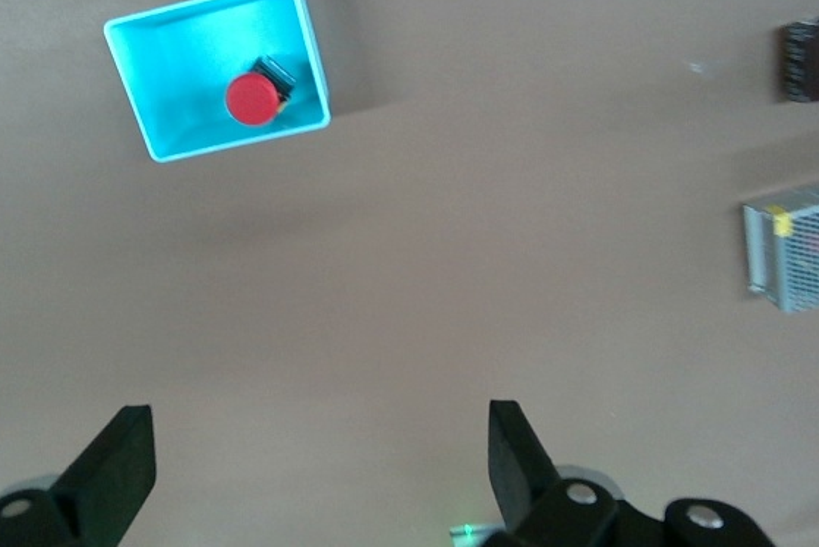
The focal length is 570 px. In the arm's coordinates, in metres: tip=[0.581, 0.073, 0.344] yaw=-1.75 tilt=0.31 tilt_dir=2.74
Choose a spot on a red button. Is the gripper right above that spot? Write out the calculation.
Red button: at (254, 100)
Where the gripper would land: (375, 116)
Gap right in the image: about -0.084 m
Gap up in the image: about 0.033 m
Image right, in the arm's axes = (cos(yaw), sin(yaw)) = (cos(-1.75), sin(-1.75)) = (-0.178, -0.984)
Image up, in the arm's axes = (-sin(yaw), cos(yaw)) = (0.984, -0.178)
Move = gap right * image right + gap up * image up = -0.084 * (-0.178, -0.984) + 0.033 * (0.984, -0.178) = (0.047, 0.077) m
Target = tip + move = (0.581, 0.073) + (0.047, 0.077) = (0.628, 0.150) m
Distance to move = sqrt(0.047^2 + 0.077^2) = 0.090 m
Lined up (within 0.02 m)? 0.090 >= 0.02, so no
